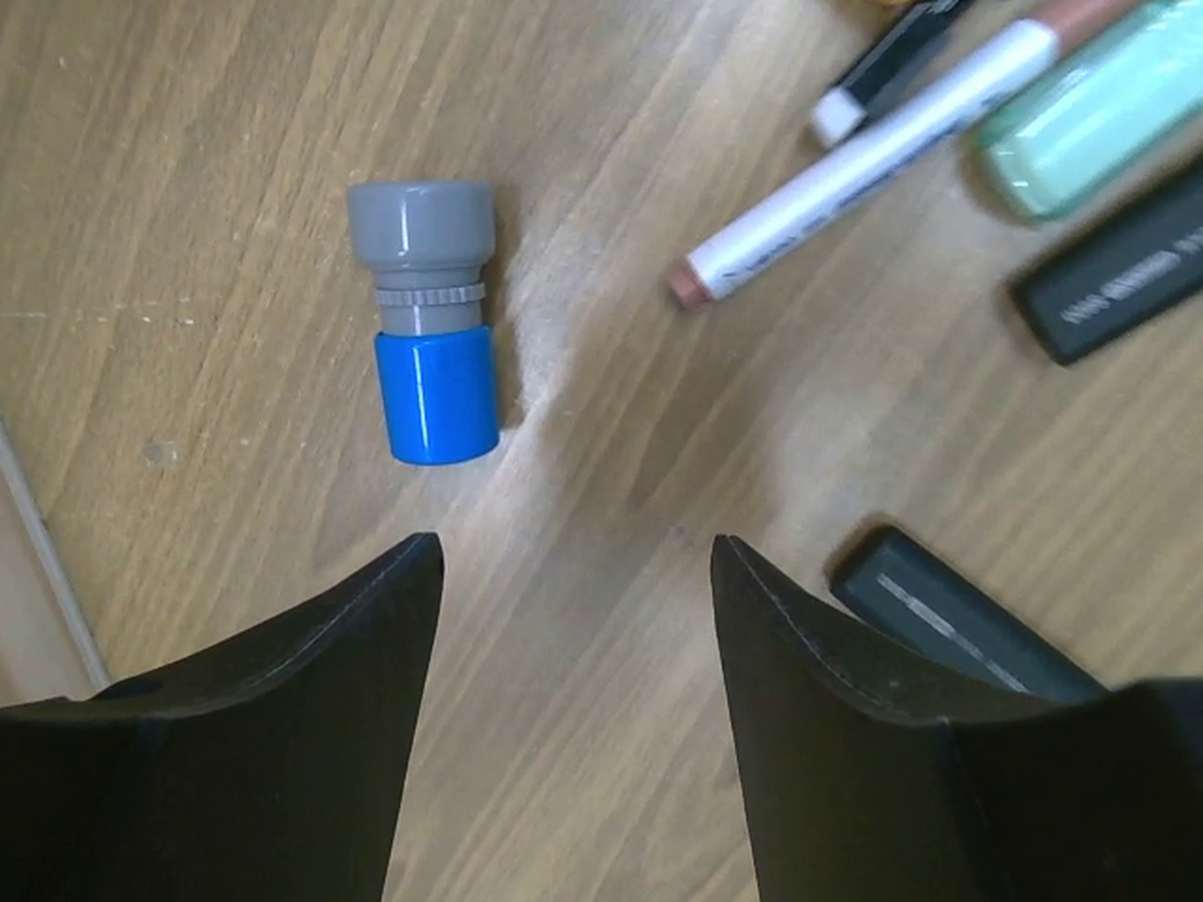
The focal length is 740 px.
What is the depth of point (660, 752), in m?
0.219
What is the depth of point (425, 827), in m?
0.236
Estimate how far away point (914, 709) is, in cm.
6.6
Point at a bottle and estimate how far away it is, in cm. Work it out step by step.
Position in the image: (1072, 132)
Endpoints: (1070, 56), (1142, 152)
Size in the image = √((1142 - 1070)² + (152 - 56)²) = 120 px
Actual size ≈ 2.5 cm
Distance from the camera = focal length × actual size / size in the image = 740 × 2.5 / 120 = 15.4 cm
